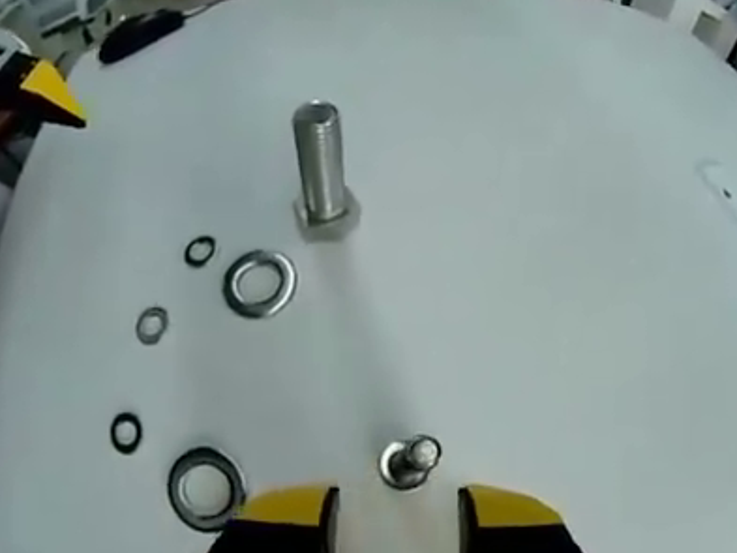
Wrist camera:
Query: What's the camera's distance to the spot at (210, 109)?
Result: 26.0 centimetres
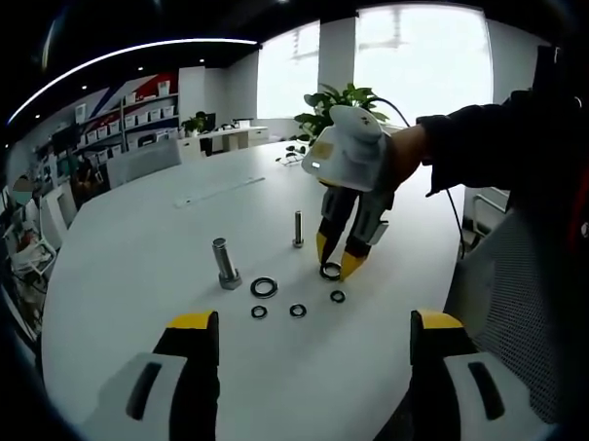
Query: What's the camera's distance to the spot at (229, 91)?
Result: 411.7 centimetres
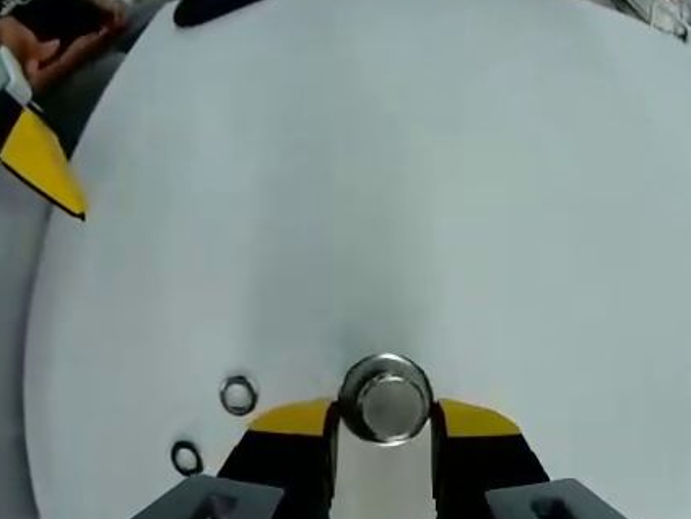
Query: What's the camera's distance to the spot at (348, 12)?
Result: 25.4 centimetres
